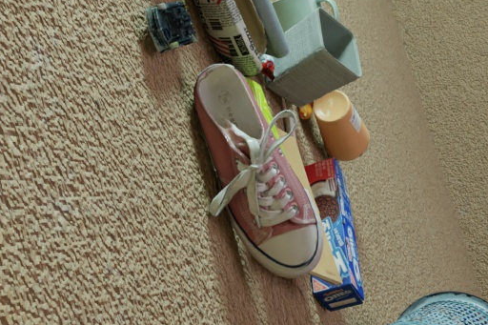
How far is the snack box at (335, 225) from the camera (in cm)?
120.7
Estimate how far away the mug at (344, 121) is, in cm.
140.6
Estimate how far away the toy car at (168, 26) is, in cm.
90.1
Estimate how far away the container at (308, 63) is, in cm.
125.7
